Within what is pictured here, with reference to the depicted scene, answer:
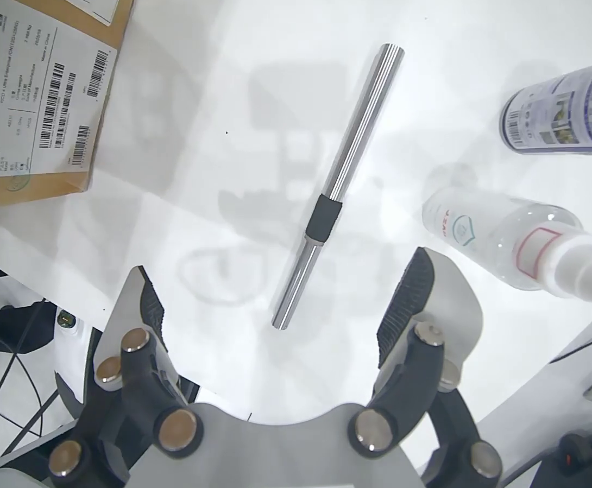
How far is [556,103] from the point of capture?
0.411ft

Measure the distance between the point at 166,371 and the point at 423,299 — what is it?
0.268 feet

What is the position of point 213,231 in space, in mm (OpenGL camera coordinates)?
(-73, 10, -226)

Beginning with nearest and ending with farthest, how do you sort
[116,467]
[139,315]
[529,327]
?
[116,467]
[139,315]
[529,327]

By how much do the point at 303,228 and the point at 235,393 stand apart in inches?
7.68

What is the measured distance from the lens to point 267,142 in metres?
0.198

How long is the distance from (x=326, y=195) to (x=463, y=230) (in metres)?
0.093

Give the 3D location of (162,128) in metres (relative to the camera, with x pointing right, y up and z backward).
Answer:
(-0.109, 0.093, -0.203)

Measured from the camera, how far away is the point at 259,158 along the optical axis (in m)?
0.202

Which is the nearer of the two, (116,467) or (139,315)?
(116,467)

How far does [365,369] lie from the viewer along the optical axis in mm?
251

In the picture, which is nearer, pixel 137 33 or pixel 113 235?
pixel 137 33

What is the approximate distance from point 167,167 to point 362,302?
7.93 inches

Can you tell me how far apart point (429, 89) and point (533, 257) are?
0.134 meters

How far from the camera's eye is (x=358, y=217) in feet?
0.680

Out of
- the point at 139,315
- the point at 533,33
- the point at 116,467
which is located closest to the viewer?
the point at 116,467

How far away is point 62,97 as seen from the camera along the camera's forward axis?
0.515 feet

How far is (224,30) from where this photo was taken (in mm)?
176

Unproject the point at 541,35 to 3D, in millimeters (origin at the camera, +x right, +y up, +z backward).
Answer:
(162, 137, -153)

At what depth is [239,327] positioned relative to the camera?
0.253 metres

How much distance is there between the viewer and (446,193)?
0.179 m

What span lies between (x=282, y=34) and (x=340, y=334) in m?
0.244

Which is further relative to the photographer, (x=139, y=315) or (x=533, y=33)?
(x=533, y=33)
